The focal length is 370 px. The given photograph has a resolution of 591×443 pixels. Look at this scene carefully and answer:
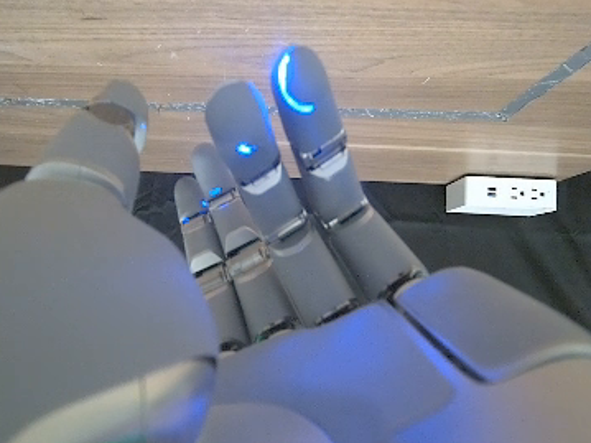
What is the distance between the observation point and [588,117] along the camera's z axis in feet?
1.271

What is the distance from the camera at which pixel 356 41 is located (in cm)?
27.8

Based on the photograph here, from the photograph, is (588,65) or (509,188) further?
(509,188)

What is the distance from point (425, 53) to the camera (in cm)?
29.1

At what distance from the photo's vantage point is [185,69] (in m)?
0.317

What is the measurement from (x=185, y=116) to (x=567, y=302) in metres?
0.633

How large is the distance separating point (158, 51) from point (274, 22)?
0.100 m

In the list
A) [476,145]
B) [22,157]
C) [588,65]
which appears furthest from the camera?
[22,157]

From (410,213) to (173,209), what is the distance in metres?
0.412

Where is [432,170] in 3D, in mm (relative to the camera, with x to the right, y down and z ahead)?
(201, -68, 572)

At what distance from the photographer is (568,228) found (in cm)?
62.4

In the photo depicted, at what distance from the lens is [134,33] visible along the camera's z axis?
0.889 ft

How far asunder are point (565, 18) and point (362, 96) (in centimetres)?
15.0

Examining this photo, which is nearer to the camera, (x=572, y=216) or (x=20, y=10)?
(x=20, y=10)

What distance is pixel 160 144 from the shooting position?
50.0cm

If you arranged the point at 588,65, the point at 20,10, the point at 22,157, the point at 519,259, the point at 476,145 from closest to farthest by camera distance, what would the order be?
the point at 20,10, the point at 588,65, the point at 476,145, the point at 22,157, the point at 519,259

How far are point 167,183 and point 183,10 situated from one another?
0.427 m

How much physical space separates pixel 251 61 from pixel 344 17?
0.285 ft

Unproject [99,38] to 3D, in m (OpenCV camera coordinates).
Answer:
(-0.150, -0.127, 0.277)

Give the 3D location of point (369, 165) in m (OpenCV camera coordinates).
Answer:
(0.106, -0.074, 0.558)

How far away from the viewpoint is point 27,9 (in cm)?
24.7

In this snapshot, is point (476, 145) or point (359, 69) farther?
point (476, 145)

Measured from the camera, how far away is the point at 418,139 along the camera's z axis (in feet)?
1.497
